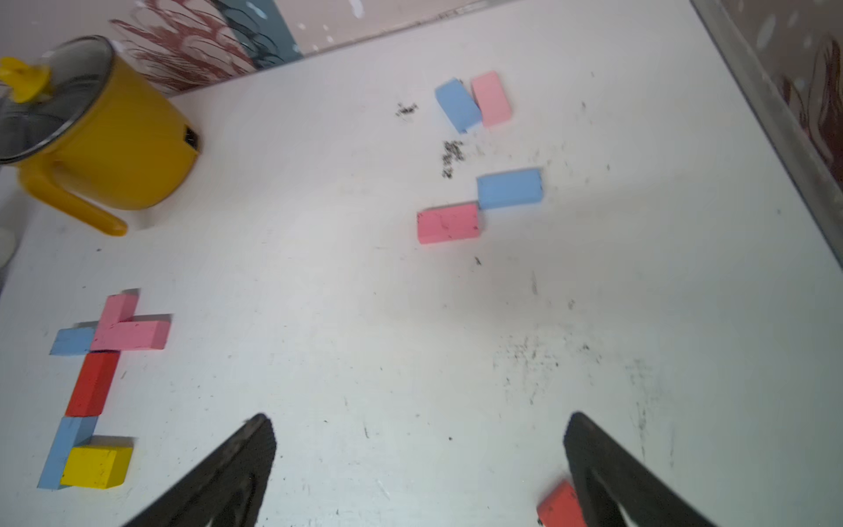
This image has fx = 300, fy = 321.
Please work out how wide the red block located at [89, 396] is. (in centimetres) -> roughly 3.5 centimetres
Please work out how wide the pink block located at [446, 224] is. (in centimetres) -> roughly 3.2 centimetres
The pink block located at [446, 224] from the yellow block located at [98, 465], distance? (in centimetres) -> roughly 40.1 centimetres
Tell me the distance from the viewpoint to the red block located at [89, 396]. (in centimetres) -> roughly 31.5 centimetres
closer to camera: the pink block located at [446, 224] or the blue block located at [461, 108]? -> the pink block
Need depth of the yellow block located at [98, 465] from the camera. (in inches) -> roughly 11.2 inches
